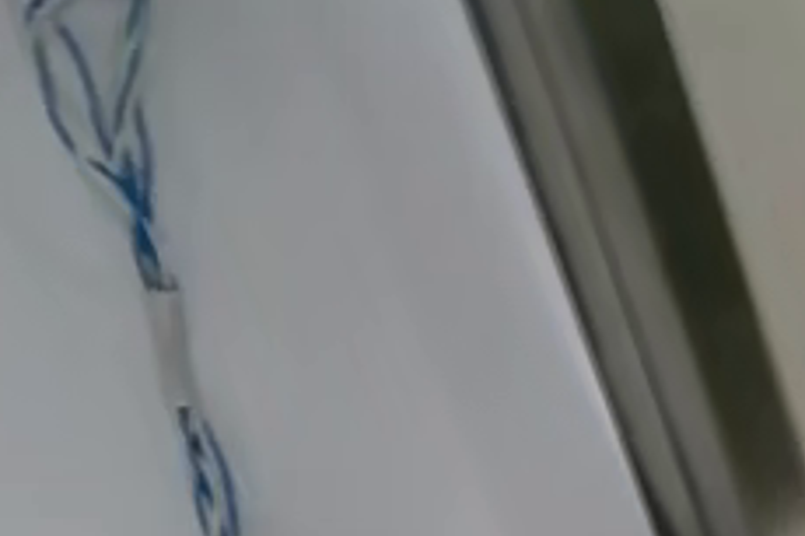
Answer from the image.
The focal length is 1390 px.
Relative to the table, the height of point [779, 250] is 0.0 inches.
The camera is 8.9 inches above the table.
